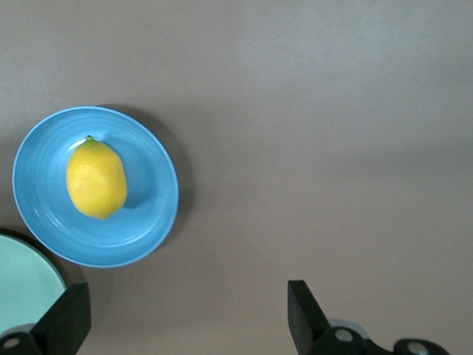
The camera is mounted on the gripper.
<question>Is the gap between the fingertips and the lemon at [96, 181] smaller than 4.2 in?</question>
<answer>No.</answer>
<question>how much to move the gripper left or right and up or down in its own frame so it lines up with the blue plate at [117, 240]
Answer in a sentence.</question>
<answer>Move 4.1 in to the left and 2.5 in down.</answer>
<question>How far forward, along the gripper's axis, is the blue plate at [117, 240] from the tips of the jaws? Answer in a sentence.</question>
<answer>The blue plate at [117, 240] is 9.7 in ahead.</answer>
